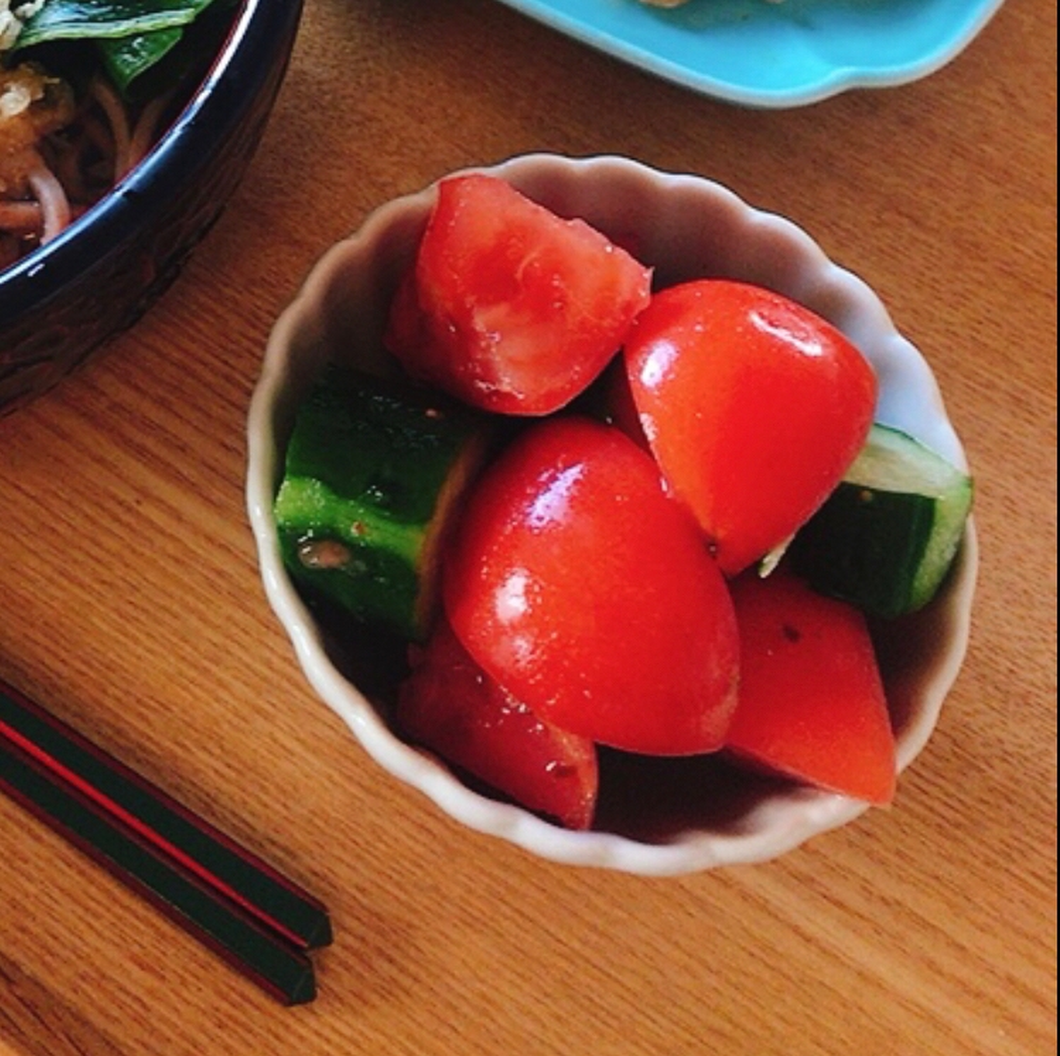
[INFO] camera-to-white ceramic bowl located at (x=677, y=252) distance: 347mm
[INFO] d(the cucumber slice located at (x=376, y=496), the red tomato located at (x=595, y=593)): 33mm
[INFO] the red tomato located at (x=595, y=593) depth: 294mm
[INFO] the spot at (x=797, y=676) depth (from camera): 309mm
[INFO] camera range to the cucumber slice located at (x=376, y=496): 300mm
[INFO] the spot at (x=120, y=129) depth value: 338mm
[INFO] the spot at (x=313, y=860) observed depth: 328mm
